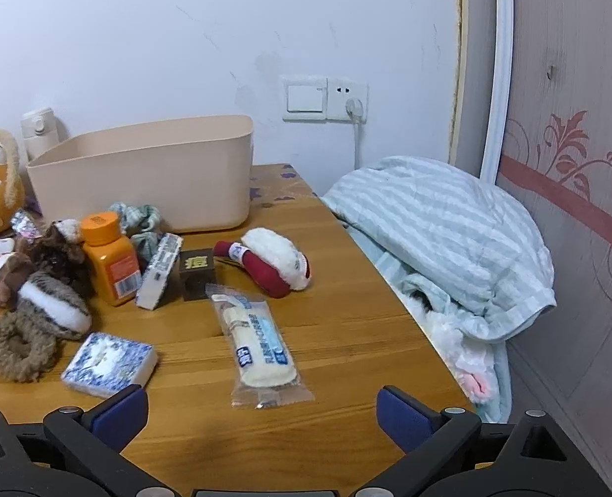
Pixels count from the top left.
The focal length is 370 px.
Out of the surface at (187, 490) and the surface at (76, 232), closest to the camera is the surface at (187, 490).
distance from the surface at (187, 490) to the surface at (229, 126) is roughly 51.1 cm
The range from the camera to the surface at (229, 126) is 55.6 cm.
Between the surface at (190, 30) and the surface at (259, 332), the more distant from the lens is the surface at (190, 30).
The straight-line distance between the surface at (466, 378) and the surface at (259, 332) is 29.2 cm.
